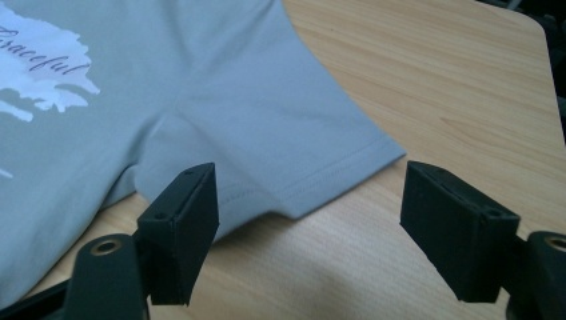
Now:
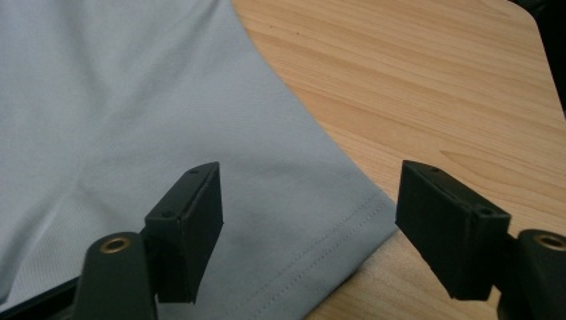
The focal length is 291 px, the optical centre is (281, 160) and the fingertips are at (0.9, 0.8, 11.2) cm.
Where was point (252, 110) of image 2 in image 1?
[294, 77]
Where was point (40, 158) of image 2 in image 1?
[151, 92]
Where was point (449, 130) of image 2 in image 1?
[449, 104]
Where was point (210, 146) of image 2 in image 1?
[261, 96]
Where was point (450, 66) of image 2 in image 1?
[458, 59]
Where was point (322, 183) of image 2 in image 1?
[342, 128]
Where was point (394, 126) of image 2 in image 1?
[403, 97]
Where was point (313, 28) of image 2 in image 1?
[344, 27]
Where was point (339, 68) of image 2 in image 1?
[363, 55]
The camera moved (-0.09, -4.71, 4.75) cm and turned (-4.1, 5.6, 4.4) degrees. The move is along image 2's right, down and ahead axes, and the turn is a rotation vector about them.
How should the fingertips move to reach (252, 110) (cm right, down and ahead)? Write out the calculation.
In image 1: (294, 77)
Lens distortion: small
With the camera's turn undone = (294, 77) rotated by (4.1, -5.6, -4.4) degrees = (258, 54)
Shift in y = 54 - 110 = -56 px
Pixels from centre = 54 - 160 = -106 px
Depth = (focal length * move down - pixels from centre * move ahead) / shift = (291 * (-4.71) - (-106) * 4.75) / (-56) = (-1370.61 - (-503.5)) / (-56) = -867.11 / (-56) = 15.5 cm
Right of the camera = (x - centre x) * depth / focal length = (252 - 281) * 15.5 / 291 = -1.5 cm
Down from the camera = (y - centre y) * depth / focal length = (110 - 160) * 15.5 / 291 = -2.7 cm
From the fingertips = (right, down, depth) - fingertips = (-1.5, -2.7, 15.5) - (0.9, 0.8, 11.2) = (-2.4, -3.5, 4.3) cm
Is that point where the fingertips would close? no
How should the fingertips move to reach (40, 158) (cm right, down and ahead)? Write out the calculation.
In image 1: (151, 92)
Lens distortion: small
With the camera's turn undone = (151, 92) rotated by (4.1, -5.6, -4.4) degrees = (106, 78)
Shift in y = 78 - 158 = -80 px
Pixels from centre = 78 - 160 = -82 px
Depth = (focal length * move down - pixels from centre * move ahead) / shift = (291 * (-4.71) - (-82) * 4.75) / (-80) = (-1370.61 - (-389.5)) / (-80) = -981.11 / (-80) = 12.3 cm
Right of the camera = (x - centre x) * depth / focal length = (40 - 281) * 12.3 / 291 = -10.2 cm
Down from the camera = (y - centre y) * depth / focal length = (158 - 160) * 12.3 / 291 = -0.1 cm
From the fingertips = (right, down, depth) - fingertips = (-10.2, -0.1, 12.3) - (0.9, 0.8, 11.2) = (-11.1, -0.9, 1.1) cm
Is that point where the fingertips would close? no
